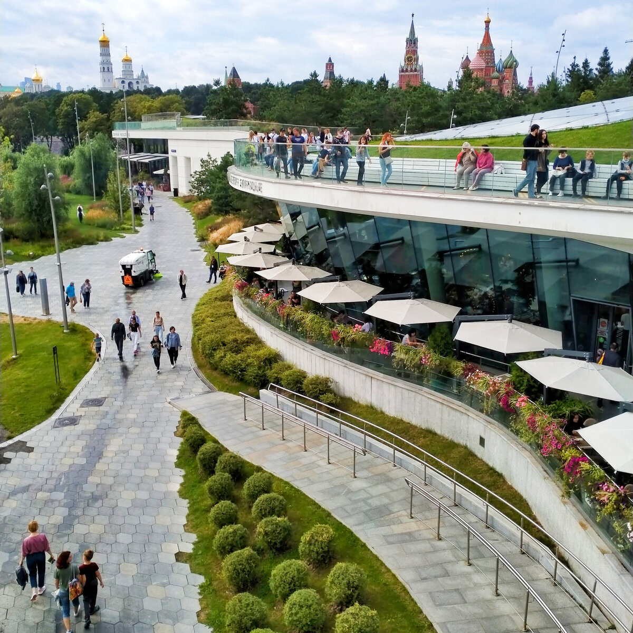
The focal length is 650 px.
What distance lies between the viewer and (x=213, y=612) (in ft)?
34.7

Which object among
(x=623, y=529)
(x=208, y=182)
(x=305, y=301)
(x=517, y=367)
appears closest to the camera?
(x=623, y=529)

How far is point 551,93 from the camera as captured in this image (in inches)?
1836

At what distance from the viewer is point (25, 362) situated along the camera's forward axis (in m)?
23.3

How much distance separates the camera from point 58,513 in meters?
13.6

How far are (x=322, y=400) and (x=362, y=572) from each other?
769 cm

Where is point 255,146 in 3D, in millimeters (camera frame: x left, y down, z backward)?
(2321, -6462, -24594)

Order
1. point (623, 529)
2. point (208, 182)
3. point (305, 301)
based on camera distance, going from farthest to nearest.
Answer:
point (208, 182) → point (305, 301) → point (623, 529)

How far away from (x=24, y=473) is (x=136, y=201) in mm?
47719

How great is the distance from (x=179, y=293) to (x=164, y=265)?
22.6 ft

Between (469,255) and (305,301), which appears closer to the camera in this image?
(469,255)

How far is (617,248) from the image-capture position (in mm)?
13484

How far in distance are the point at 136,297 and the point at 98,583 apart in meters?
21.2

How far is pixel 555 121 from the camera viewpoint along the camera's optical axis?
2711cm

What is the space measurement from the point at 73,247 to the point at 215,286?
16692 mm

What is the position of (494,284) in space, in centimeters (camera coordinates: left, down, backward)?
(-491, -90, -1784)

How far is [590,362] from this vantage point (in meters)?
13.0

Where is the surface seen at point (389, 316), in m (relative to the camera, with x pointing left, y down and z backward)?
(-1.99, 0.01, -17.58)

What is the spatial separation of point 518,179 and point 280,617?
32.9 ft

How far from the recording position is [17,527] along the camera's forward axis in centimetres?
1312

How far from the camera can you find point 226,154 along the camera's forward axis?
52031mm

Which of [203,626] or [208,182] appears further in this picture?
[208,182]

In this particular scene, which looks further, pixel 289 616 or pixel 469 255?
pixel 469 255
